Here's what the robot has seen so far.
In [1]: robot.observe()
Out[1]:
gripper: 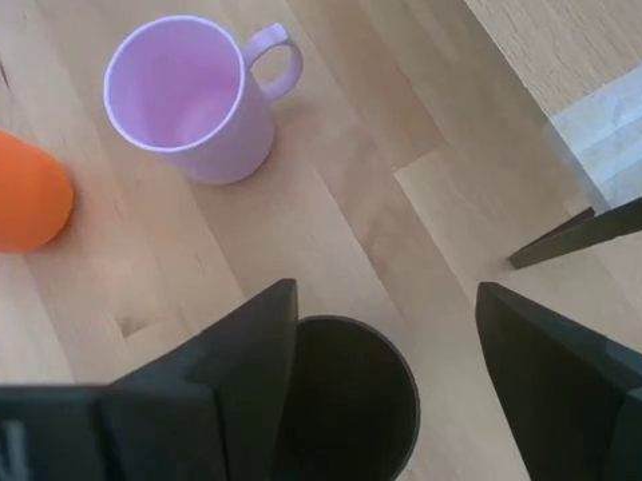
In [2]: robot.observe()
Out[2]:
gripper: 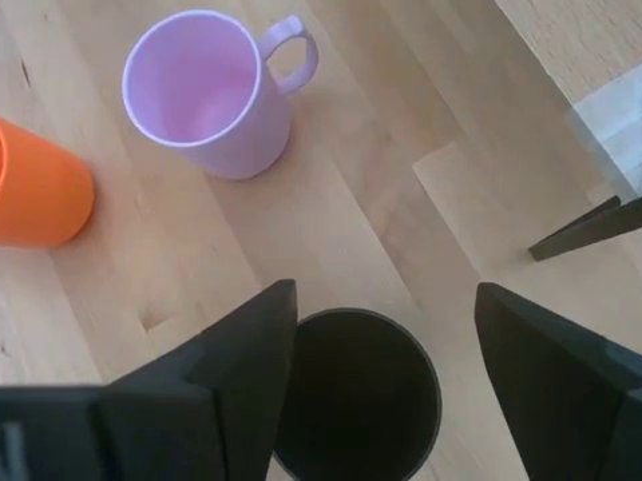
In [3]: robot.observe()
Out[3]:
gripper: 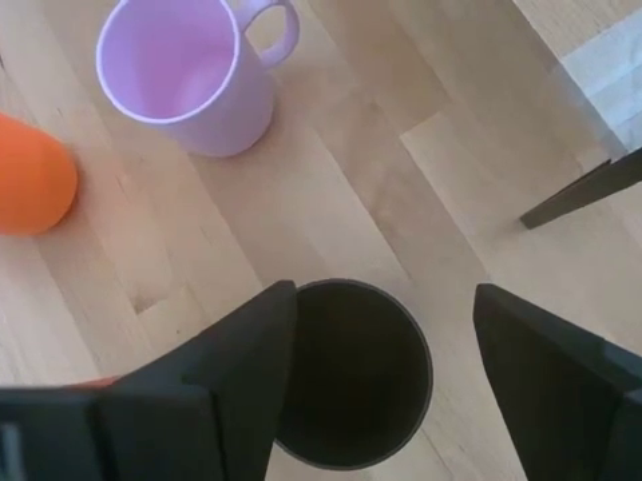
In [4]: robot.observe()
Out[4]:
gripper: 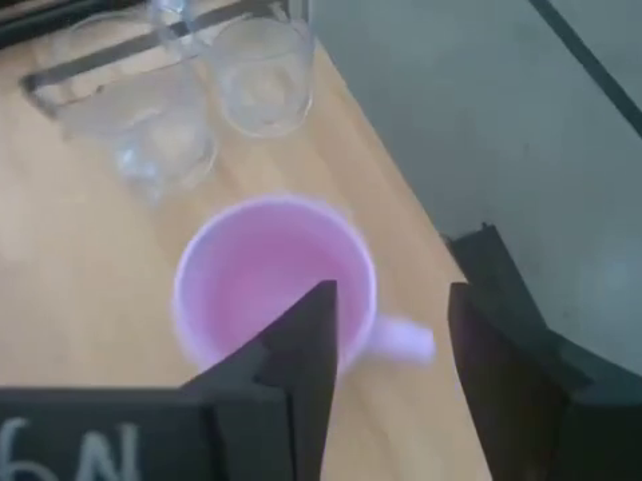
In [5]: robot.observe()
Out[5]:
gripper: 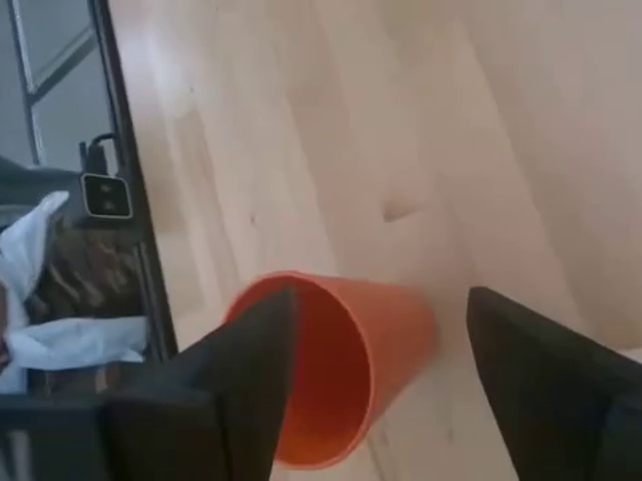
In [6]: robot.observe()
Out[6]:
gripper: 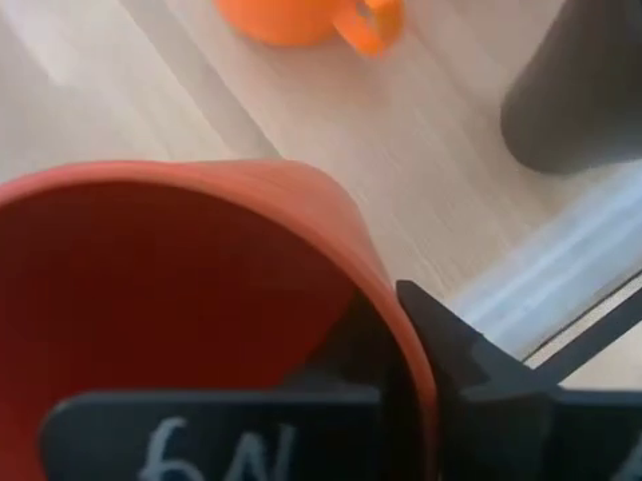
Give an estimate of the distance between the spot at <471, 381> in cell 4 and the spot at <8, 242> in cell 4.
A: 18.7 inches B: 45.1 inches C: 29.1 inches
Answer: A
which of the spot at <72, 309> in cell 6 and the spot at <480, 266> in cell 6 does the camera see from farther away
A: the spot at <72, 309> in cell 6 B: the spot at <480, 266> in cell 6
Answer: B
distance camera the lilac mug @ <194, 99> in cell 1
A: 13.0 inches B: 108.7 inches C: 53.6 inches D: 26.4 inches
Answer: A
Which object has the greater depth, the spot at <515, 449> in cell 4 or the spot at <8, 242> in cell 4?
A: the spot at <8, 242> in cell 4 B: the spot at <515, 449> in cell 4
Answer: A
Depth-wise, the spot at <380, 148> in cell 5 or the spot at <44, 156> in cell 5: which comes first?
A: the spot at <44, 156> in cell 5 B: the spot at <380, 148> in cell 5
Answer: B
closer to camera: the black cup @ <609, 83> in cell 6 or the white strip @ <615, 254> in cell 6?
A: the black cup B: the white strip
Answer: A
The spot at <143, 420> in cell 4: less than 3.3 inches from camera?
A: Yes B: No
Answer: A
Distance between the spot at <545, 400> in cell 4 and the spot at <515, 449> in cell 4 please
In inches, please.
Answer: 0.6 inches
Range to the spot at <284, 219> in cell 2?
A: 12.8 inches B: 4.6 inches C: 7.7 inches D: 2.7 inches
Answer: A
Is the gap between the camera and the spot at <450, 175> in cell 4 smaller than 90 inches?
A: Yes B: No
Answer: A
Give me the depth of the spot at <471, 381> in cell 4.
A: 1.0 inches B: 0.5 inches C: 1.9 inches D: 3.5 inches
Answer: D
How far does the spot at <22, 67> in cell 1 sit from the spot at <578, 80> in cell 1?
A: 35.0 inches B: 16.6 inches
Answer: B
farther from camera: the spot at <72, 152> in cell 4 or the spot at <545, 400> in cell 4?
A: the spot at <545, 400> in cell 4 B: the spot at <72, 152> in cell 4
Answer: B
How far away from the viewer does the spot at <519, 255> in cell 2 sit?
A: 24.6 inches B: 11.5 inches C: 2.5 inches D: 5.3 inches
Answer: B
